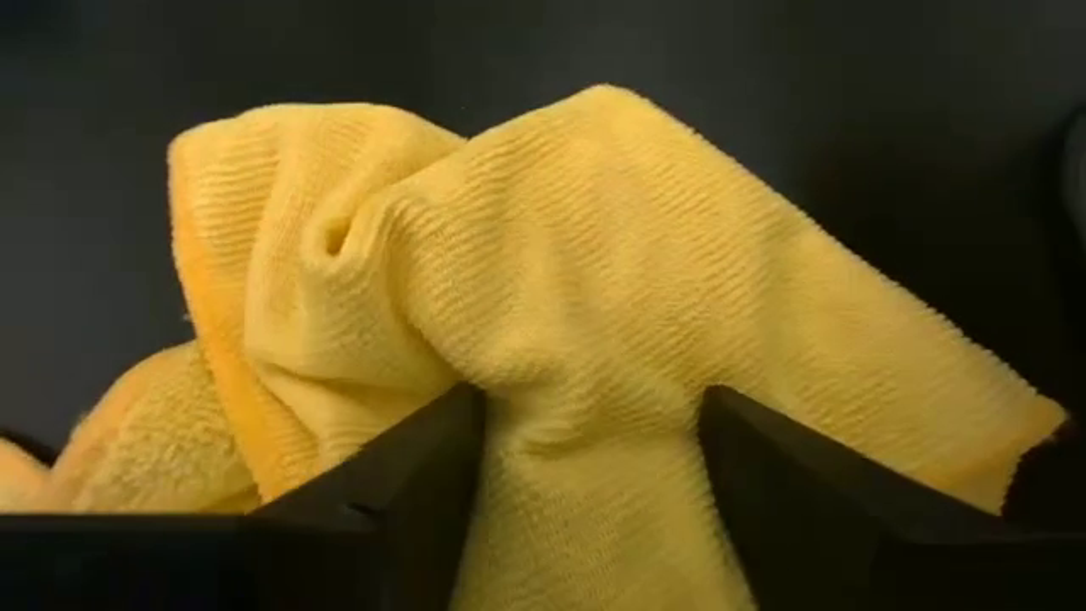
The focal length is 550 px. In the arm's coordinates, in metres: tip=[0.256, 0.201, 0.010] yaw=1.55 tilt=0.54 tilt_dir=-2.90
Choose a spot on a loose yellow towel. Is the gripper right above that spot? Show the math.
Loose yellow towel: at (584, 399)
Where the gripper would land: (599, 404)
Offset right in the picture ≈ -0.001 m
Offset up in the picture ≈ 0.000 m
Picture right, in the arm's axes = (cos(yaw), sin(yaw)) = (cos(1.55), sin(1.55)) = (0.021, 1.000)
Picture up, in the arm's axes = (-sin(yaw), cos(yaw)) = (-1.000, 0.021)
Move = offset right × picture right + offset up × picture up = -0.001 × (0.021, 1.000) + 0.000 × (-1.000, 0.021) = (0.000, -0.001) m
Goal = tip + move = (0.256, 0.201) + (0.000, -0.001) = (0.256, 0.200) m
Distance to move = √(0.000² + (-0.001)²) = 0.001 m
Lined up (within 0.02 m)? 0.001 < 0.02, so yes
